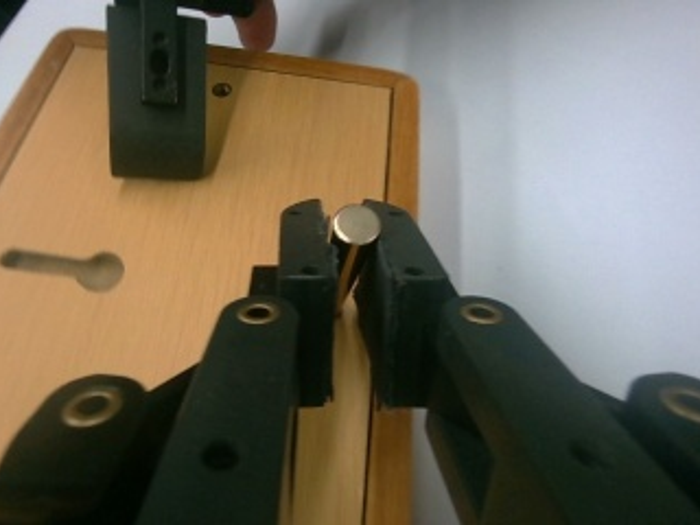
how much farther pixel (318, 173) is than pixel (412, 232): 3.8 cm.
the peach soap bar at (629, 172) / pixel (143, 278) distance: Not in view.
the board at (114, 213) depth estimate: 12.2 cm.
